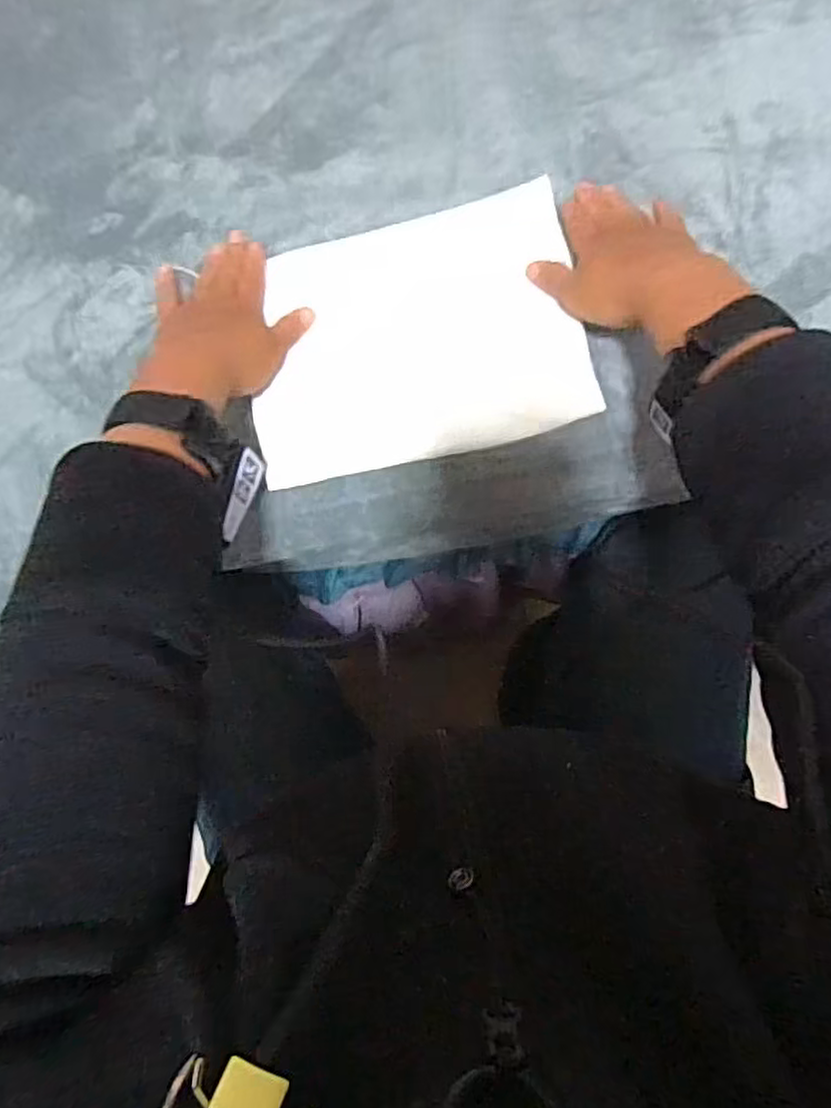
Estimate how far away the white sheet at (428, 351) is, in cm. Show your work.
Endpoints: (250, 411), (585, 330)
Physical size: about 24.5 cm
Size in pixels = sqrt((585 - 250)^2 + (411 - 330)^2) = 345 px
Focal length: about 680 px
Depth = focal length * physical size / size in pixels = 680 * 24.5 / 345 = 48.3 cm
